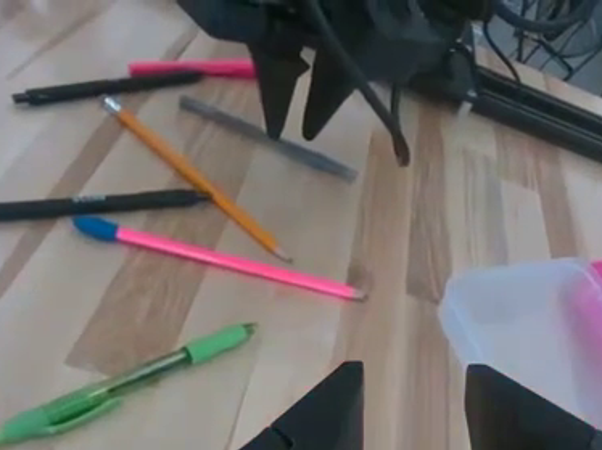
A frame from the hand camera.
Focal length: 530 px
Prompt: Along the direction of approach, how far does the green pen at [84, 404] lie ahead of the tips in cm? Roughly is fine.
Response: The green pen at [84, 404] is 11 centimeters ahead.

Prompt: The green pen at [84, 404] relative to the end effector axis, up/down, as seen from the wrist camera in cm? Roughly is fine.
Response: Nudge it 8 centimeters down.

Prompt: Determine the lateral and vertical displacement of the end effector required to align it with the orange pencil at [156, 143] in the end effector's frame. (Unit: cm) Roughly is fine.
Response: About 16 centimeters left and 3 centimeters up.

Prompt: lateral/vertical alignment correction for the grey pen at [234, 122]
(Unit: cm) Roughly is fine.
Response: Slide 12 centimeters left and 4 centimeters up.

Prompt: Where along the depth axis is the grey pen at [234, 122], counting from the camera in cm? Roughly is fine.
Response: Roughly 41 centimeters from the viewpoint.

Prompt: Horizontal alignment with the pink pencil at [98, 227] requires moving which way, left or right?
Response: It's left for the pink pencil at [98, 227].

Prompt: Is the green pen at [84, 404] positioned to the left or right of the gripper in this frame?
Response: I'd say left.

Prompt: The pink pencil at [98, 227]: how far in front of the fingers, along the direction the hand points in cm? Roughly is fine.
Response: Around 20 centimeters forward.

